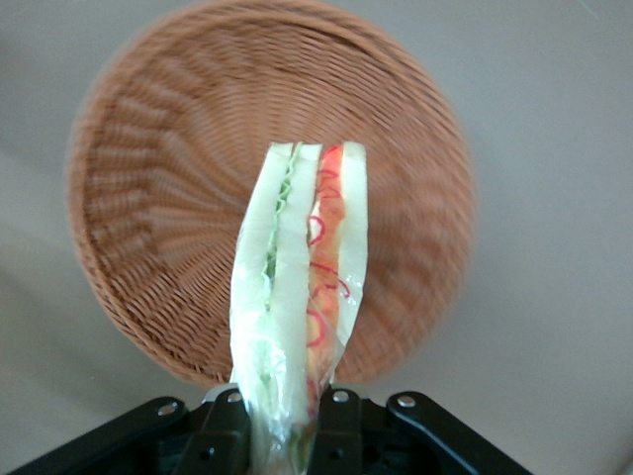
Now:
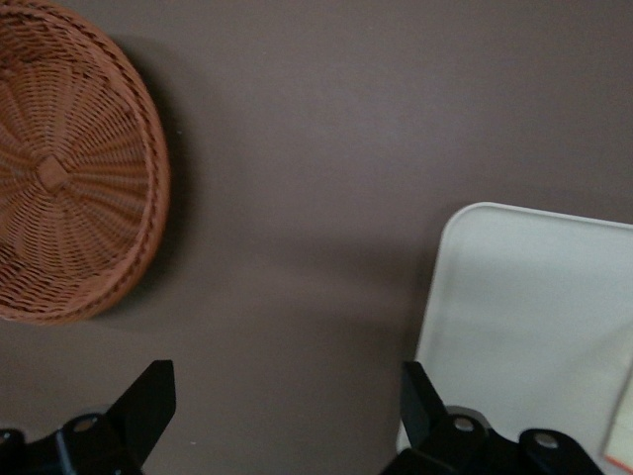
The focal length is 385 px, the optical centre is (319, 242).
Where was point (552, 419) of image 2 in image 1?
out of view
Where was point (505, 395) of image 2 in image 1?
out of view
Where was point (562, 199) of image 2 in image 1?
out of view
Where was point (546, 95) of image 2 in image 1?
out of view
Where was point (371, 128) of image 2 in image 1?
out of view
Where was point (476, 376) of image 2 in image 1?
out of view
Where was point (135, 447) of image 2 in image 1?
on the gripper
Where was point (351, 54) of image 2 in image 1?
out of view
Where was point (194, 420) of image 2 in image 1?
out of view
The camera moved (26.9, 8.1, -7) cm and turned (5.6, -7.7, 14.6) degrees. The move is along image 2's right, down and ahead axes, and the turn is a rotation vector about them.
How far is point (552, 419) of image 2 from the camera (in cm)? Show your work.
In image 1: out of view, so can't triangulate
Estimated depth ≈ 34.3 cm
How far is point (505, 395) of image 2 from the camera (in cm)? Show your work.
In image 1: out of view, so can't triangulate
Estimated depth ≈ 34.7 cm
